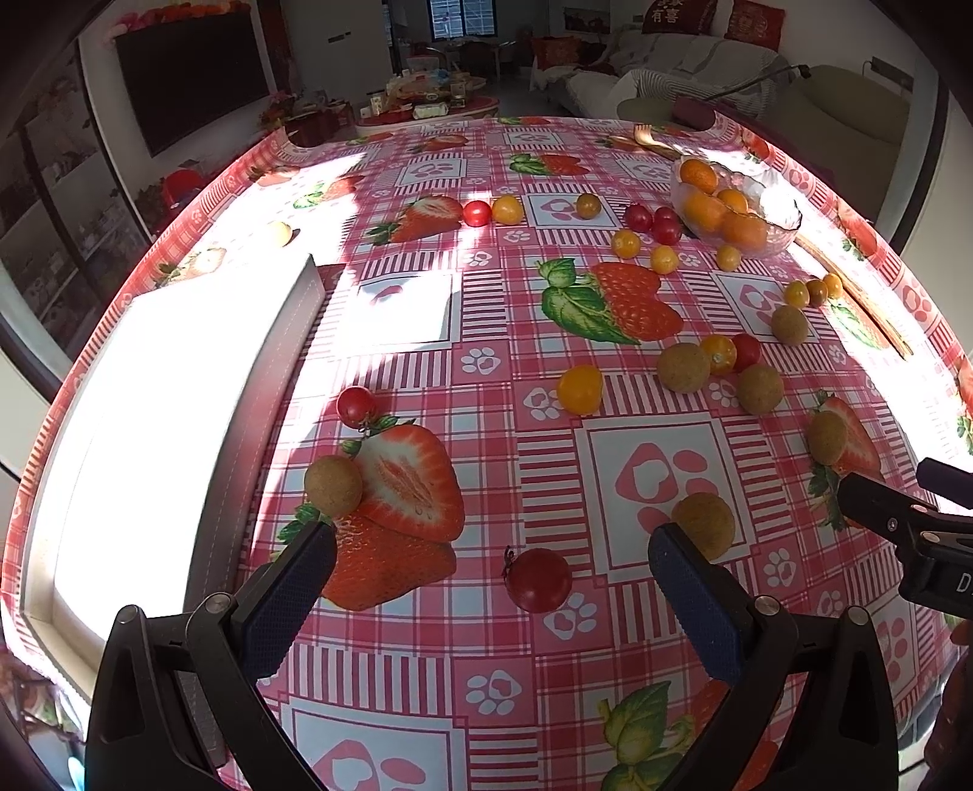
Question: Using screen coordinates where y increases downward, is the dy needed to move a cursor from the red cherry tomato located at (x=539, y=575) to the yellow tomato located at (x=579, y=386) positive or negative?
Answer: negative

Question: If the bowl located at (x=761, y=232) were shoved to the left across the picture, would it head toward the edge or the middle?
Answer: the middle

